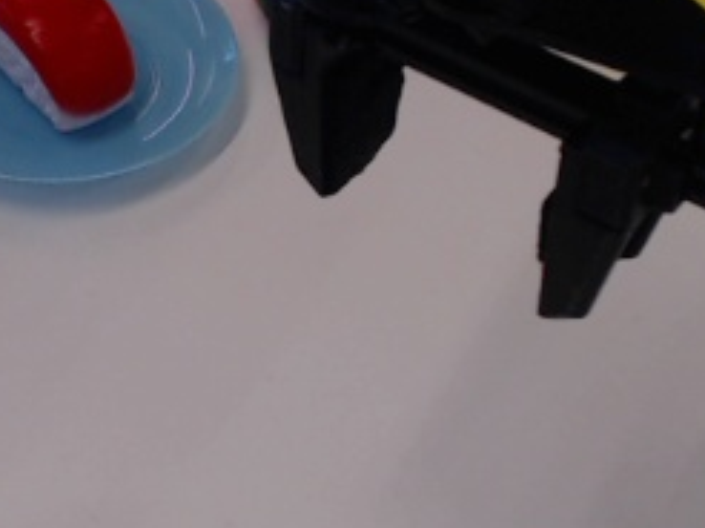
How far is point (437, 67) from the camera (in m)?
0.322
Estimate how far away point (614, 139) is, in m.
0.294
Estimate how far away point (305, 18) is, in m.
0.323
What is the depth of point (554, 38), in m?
0.291
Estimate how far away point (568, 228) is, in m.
0.311
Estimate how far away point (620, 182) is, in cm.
29.5
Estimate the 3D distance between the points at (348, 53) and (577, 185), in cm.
5.6
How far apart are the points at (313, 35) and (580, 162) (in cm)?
5.6
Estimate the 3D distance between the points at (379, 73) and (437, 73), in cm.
3.0
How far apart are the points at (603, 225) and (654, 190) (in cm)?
1.1
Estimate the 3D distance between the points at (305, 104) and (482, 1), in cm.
5.4
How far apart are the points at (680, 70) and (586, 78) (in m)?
0.027
